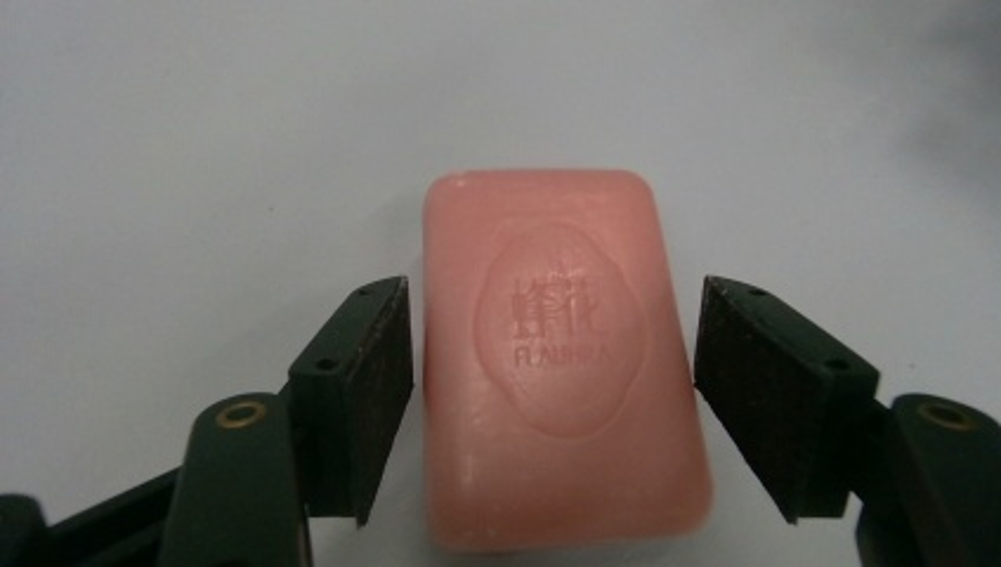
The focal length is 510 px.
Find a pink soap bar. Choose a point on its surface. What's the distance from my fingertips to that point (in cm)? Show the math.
Where the fingertips would meet: pixel (547, 313), depth ≈ 11.2 cm
Pink soap bar: pixel (565, 450), depth ≈ 7.7 cm
Ahead = object depth - fingertip depth = 7.7 - 11.2 = -3.5 cm
Right of the fingertips ≈ -0.1 cm
Down from the fingertips ≈ 1.9 cm
Total distance = √(ahead² + right² + down²) = √((-3.5)² + (-0.1)² + 1.9²) = 4.0 cm
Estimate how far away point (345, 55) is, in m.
0.159
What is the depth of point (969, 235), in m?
0.145
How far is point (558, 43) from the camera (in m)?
0.166
